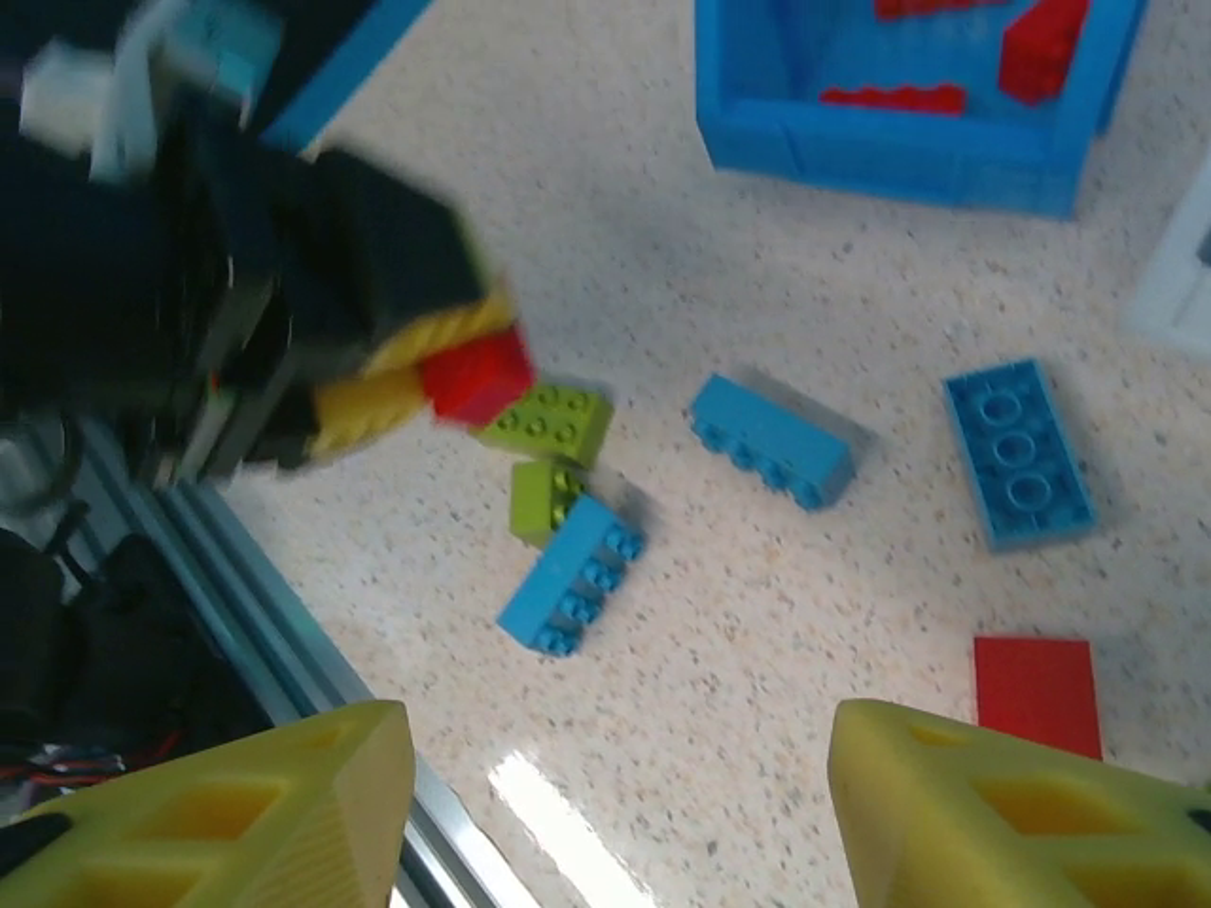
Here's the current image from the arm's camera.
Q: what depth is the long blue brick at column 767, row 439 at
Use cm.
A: 28.1 centimeters
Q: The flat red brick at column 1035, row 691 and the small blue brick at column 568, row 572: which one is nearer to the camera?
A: the flat red brick
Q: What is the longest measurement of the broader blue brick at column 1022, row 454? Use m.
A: 0.066 meters
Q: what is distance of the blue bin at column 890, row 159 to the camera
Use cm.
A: 29.1 centimeters
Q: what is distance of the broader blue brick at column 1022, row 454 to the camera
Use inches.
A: 10.1 inches
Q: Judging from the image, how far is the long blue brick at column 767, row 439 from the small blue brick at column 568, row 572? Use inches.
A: 3.7 inches
